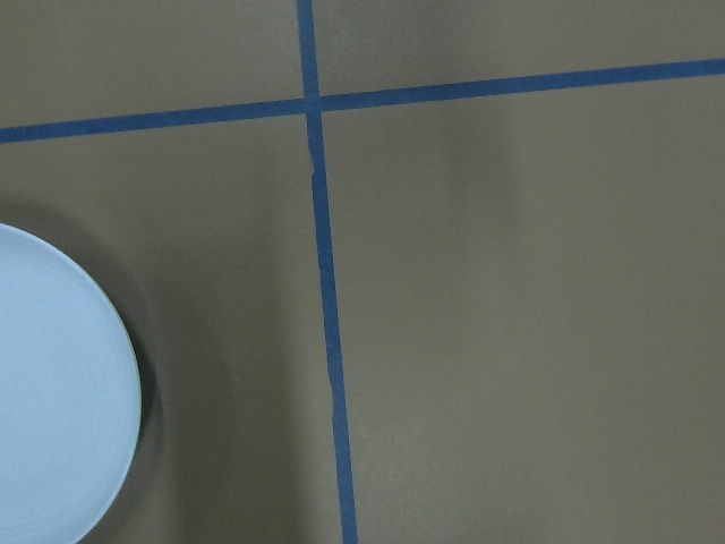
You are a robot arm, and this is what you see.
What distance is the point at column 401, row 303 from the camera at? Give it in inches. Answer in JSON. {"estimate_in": 13.7}
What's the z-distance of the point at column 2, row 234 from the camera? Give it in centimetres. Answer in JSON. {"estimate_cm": 33.1}
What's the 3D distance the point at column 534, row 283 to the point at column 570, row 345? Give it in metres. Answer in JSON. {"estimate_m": 0.047}
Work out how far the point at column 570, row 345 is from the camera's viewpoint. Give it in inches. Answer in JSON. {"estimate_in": 13.6}
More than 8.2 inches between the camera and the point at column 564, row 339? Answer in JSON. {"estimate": true}
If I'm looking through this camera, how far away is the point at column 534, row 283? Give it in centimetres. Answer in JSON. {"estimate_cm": 34.5}
